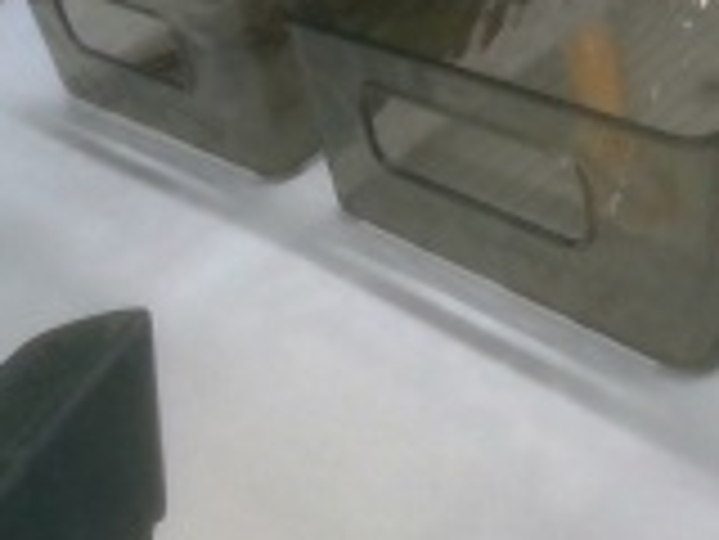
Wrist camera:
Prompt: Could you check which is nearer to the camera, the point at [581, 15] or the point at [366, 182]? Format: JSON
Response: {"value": "point at [366, 182]"}

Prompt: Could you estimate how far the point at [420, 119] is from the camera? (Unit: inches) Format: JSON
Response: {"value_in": 11.2}

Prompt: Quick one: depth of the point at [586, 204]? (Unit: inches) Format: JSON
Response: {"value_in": 9.7}

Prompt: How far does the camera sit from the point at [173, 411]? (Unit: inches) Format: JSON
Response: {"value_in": 11.5}

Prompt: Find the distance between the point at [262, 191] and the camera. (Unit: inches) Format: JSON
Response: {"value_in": 14.6}

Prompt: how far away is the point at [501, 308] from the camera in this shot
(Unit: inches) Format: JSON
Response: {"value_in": 11.6}

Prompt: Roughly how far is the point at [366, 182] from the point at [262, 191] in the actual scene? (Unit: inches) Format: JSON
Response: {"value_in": 2.3}

